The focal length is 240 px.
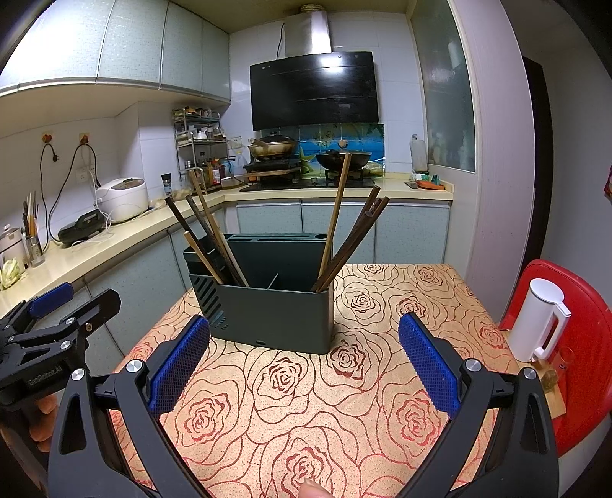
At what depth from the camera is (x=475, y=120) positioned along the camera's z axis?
1.951 ft

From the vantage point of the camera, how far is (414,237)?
1.069 meters

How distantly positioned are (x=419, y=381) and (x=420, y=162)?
4.676ft

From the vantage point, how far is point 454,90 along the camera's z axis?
0.718 metres

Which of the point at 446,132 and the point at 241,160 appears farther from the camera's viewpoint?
the point at 241,160

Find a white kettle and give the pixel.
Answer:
[539, 318]

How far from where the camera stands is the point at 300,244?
1.010 feet

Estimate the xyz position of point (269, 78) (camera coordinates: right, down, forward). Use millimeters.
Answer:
(-234, -1167, 1266)

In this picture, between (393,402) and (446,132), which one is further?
(446,132)

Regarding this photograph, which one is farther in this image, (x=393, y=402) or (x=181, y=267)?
(x=181, y=267)

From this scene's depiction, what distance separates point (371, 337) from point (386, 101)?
5.034ft

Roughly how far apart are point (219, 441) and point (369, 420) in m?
0.177

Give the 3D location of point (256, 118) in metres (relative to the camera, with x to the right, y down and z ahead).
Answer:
(-0.323, -0.910, 1.407)

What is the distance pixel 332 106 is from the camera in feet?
4.225

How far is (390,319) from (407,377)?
0.129 metres

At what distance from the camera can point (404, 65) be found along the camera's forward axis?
1127 mm

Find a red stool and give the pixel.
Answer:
(581,345)

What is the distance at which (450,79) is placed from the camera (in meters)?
0.723

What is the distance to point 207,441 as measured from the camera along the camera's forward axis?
0.190 m
